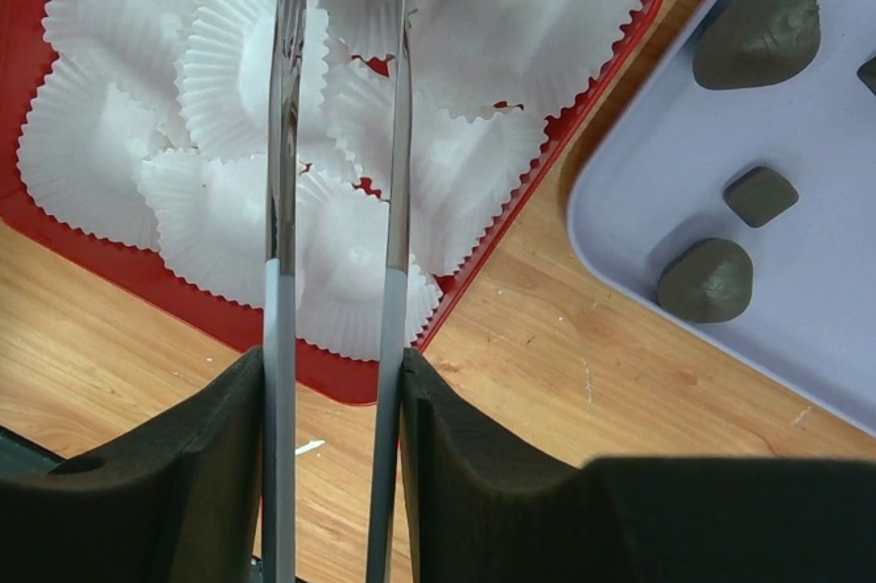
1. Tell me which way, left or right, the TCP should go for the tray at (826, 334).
right
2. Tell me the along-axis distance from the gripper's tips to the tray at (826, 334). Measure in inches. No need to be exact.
about 2 inches
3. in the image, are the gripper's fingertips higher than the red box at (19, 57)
no
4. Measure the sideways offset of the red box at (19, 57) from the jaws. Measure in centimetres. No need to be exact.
12 centimetres to the left
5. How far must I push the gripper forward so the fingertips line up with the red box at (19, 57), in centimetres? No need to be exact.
about 11 centimetres
